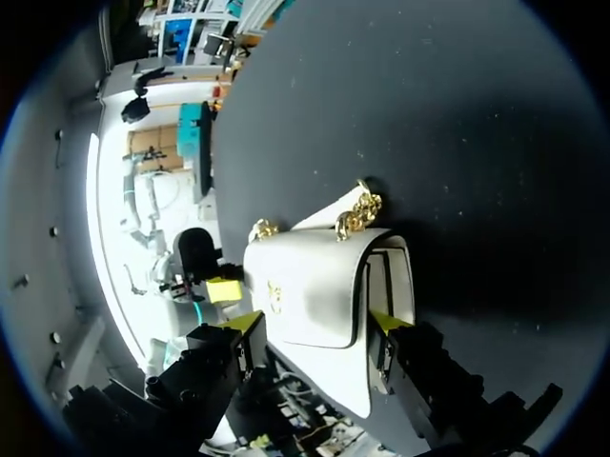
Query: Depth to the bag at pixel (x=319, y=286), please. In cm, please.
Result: 11.4cm
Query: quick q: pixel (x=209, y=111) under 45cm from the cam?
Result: no
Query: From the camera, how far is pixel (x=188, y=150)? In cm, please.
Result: 120.1cm
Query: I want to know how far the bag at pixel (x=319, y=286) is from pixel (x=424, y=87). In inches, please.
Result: 5.6in
